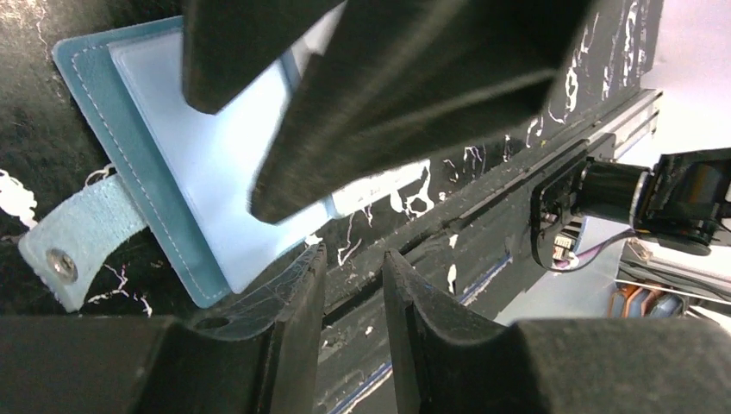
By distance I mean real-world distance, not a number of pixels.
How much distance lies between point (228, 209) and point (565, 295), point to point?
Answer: Approximately 50 cm.
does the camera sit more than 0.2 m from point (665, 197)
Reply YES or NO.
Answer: YES
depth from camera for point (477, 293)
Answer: Approximately 33 cm.
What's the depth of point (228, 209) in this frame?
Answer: Around 15 cm.
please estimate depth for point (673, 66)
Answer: Estimated at 54 cm.
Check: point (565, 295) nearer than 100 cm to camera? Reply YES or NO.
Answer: YES
